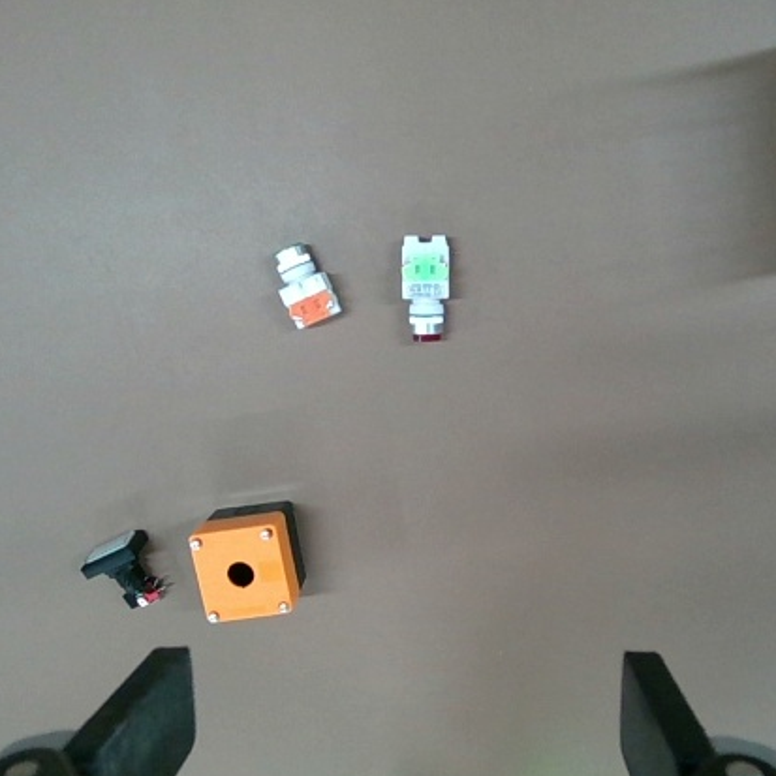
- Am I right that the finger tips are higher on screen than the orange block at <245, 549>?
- no
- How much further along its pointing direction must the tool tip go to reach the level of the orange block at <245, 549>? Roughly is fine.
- 0.41 m
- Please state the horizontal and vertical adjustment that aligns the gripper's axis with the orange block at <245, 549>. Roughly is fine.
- 0.16 m to the left; 0.08 m down
